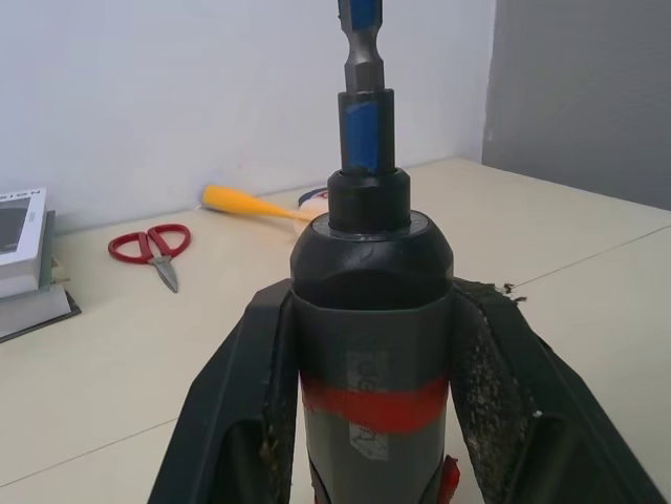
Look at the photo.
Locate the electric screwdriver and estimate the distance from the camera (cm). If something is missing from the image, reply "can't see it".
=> (x=369, y=316), 7.7 cm
